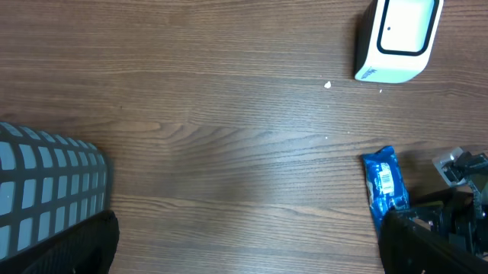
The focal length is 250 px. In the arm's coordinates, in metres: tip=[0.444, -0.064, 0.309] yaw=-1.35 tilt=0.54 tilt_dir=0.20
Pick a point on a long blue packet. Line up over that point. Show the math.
Long blue packet: pixel (389, 193)
Spot straight below the gripper: (241, 175)
Offset right in the picture ≈ 0.225 m
Offset up in the picture ≈ -0.024 m
Picture right, in the arm's axes = (cos(yaw), sin(yaw)) = (cos(-1.35), sin(-1.35)) = (0.219, -0.976)
Picture up, in the arm's axes = (-sin(yaw), cos(yaw)) = (0.976, 0.219)
Move = offset right × picture right + offset up × picture up = 0.225 × (0.219, -0.976) + (-0.024) × (0.976, 0.219) = (0.026, -0.225) m
New position = tip + move = (0.444, -0.064) + (0.026, -0.225) = (0.470, -0.289) m
Length of the move = √(0.026² + (-0.225)²) = 0.226 m
Lined up before the move (within 0.02 m)? 0.226 ≥ 0.02, so no
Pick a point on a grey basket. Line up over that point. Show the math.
Grey basket: pixel (55, 167)
Spot straight below the gripper: (241, 175)
Offset right in the picture ≈ -0.196 m
Offset up in the picture ≈ 0.015 m
Picture right, in the arm's axes = (cos(yaw), sin(yaw)) = (cos(-1.35), sin(-1.35)) = (0.219, -0.976)
Picture up, in the arm's axes = (-sin(yaw), cos(yaw)) = (0.976, 0.219)
Move = offset right × picture right + offset up × picture up = -0.196 × (0.219, -0.976) + 0.015 × (0.976, 0.219) = (-0.028, 0.195) m
New position = tip + move = (0.444, -0.064) + (-0.028, 0.195) = (0.416, 0.131) m
Length of the move = √((-0.028)² + 0.195²) = 0.197 m
Lined up before the move (within 0.02 m)? 0.197 ≥ 0.02, so no
